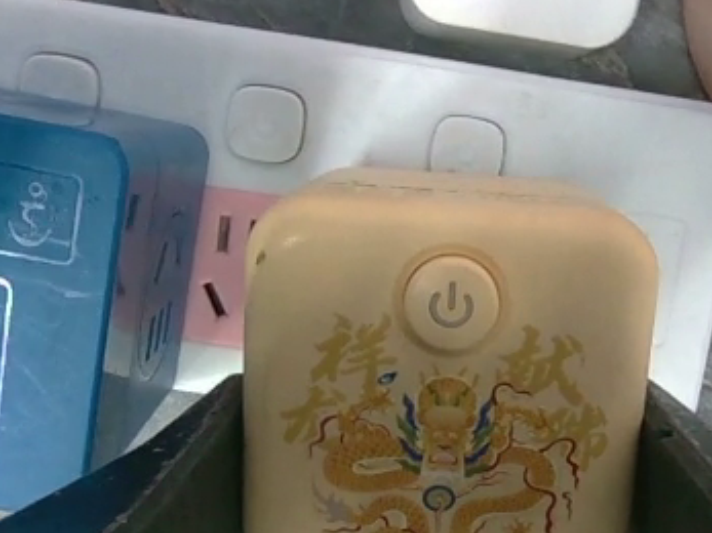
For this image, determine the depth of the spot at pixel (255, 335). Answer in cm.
12.3 cm.
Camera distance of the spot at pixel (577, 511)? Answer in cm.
12.1 cm.
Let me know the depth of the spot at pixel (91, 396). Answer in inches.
5.3 in.
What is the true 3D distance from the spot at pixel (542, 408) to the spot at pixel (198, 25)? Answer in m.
0.110 m.
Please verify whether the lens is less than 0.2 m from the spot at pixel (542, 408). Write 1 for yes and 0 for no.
1
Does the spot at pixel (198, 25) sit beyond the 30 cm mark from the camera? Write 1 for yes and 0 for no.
0
